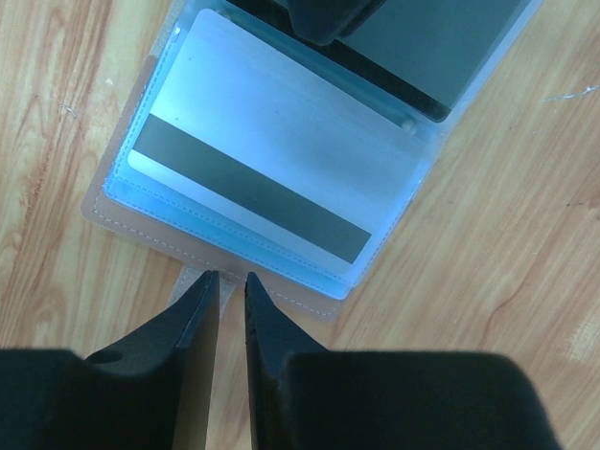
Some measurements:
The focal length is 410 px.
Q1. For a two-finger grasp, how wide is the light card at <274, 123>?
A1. approx. 53mm

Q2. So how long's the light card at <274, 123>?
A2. approx. 85mm

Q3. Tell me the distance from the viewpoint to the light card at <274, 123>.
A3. approx. 130mm

